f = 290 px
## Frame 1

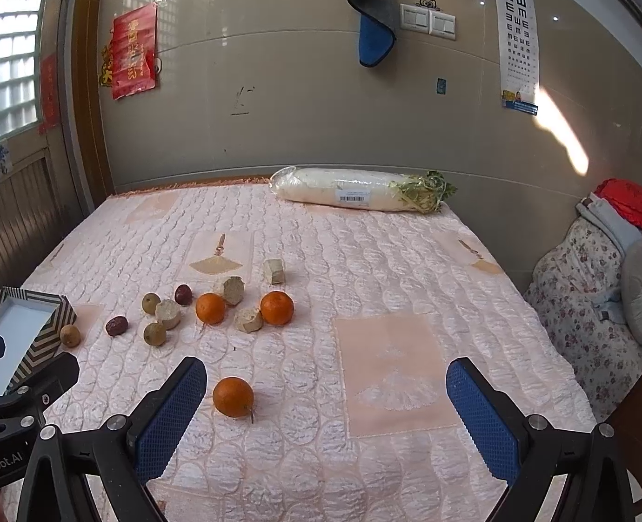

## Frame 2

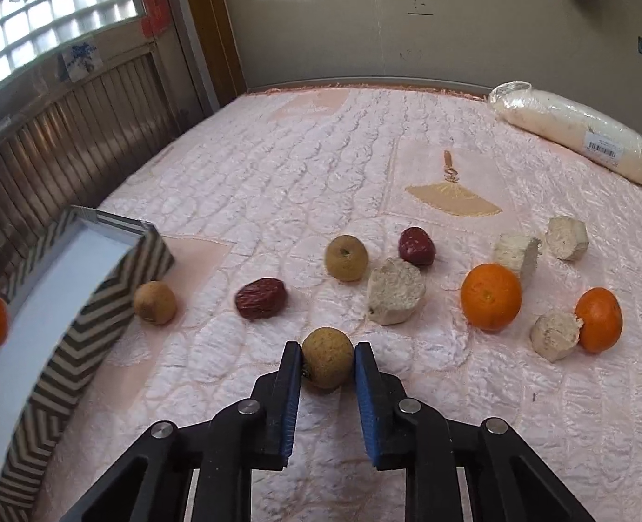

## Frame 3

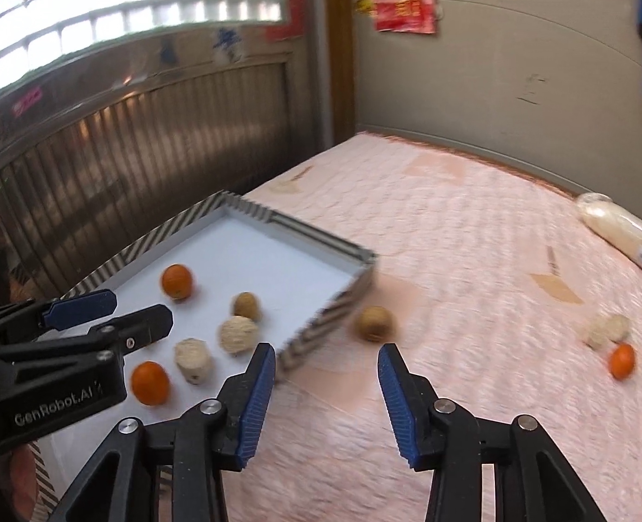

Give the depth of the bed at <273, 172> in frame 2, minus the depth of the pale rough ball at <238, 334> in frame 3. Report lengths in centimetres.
6.6 centimetres
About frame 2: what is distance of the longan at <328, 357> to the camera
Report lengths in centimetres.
10.9 centimetres
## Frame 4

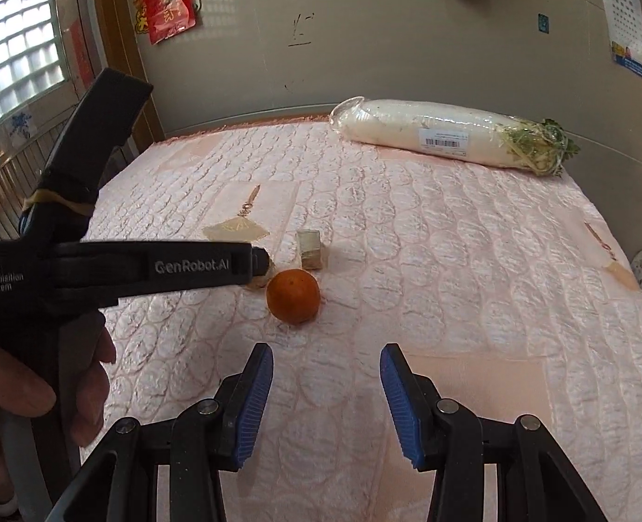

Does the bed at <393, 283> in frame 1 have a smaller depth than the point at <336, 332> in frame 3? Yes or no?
no
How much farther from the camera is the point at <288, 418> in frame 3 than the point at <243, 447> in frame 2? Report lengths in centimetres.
10.3 centimetres
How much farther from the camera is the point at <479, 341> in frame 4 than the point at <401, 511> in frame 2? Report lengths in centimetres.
7.7 centimetres
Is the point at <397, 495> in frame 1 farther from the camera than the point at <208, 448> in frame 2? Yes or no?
yes
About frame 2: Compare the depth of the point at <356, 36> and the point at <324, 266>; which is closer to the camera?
the point at <324, 266>
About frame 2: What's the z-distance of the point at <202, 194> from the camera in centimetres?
25.5 centimetres
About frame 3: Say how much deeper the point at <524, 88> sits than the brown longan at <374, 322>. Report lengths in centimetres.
25.8 centimetres
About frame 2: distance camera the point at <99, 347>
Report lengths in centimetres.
13.9 centimetres
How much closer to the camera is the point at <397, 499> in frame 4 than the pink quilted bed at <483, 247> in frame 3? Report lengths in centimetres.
19.2 centimetres
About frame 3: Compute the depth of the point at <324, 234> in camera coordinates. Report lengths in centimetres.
25.9 centimetres
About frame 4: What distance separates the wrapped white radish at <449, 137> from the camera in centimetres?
29.3 centimetres
